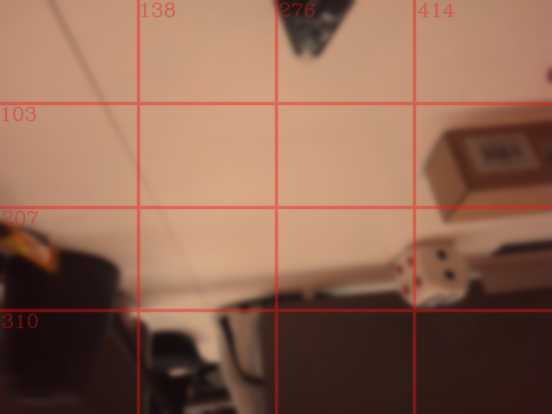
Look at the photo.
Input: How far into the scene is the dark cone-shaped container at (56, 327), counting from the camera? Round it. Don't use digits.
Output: forty-seven centimetres
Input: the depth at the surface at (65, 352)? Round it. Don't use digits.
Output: forty-six centimetres
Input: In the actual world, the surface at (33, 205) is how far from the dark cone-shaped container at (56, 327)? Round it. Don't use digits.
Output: sixteen centimetres
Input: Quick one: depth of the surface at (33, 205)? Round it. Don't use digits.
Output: forty-one centimetres
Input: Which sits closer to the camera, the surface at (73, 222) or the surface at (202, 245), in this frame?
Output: the surface at (73, 222)
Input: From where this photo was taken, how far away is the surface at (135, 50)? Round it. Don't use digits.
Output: twenty-six centimetres
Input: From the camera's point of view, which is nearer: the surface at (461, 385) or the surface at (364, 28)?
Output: the surface at (364, 28)
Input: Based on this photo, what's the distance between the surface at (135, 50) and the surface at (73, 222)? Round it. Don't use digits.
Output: twenty-six centimetres
